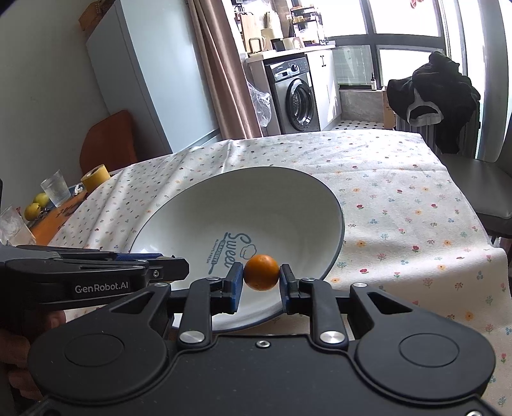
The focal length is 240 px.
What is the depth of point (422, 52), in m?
1.627
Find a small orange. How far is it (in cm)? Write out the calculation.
Location: (261, 272)
Edges: (260, 291), (262, 254)
Size in the image = √((262 - 260)² + (291 - 254)²) = 37 px
Actual size ≈ 2.2 cm
Depth = focal length × actual size / size in the image = 240 × 2.2 / 37 = 14.3 cm
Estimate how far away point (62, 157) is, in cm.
97.3
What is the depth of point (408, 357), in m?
0.042
